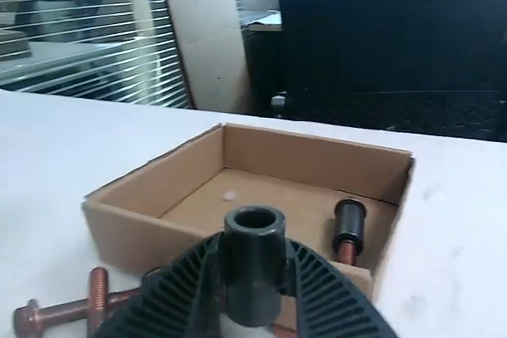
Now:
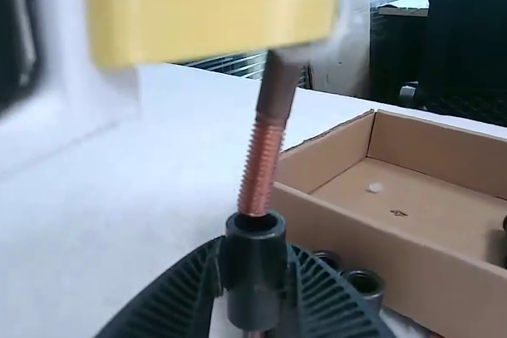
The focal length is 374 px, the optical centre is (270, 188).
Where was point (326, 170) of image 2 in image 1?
[181, 186]
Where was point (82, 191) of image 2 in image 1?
out of view
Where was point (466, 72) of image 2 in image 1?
[323, 81]
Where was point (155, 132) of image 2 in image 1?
[0, 169]
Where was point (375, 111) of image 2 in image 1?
[223, 125]
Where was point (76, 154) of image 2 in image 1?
out of view
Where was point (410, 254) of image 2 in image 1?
hidden
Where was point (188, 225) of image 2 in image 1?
[32, 265]
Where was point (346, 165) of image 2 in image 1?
[203, 179]
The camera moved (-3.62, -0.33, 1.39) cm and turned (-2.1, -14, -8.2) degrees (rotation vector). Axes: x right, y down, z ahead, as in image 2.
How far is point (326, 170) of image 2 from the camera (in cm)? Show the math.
In image 1: (181, 186)
Lens distortion: small
Without the rotation = (181, 186) rotated by (2.1, 14, 8.2) degrees = (276, 167)
Disparity in x = 276 - 326 = -50 px
Pixels from centre = 276 - 270 = 6 px
Depth = (focal length × move right - pixels from centre × move ahead) / disparity = (374 × (-3.62) - 6 × 1.39) / (-50) = (-1353.88 - 8.34) / (-50) = -1362.22 / (-50) = 27.2 cm
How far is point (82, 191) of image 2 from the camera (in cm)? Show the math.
In image 1: out of view, so can't triangulate
Depth by eye ≈ 28.8 cm
